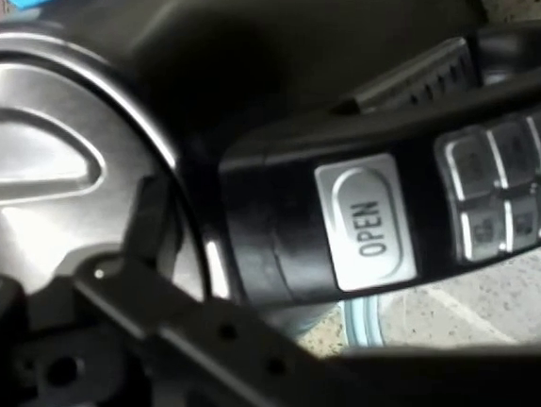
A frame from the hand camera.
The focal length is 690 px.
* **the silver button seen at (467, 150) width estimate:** 0.010 m
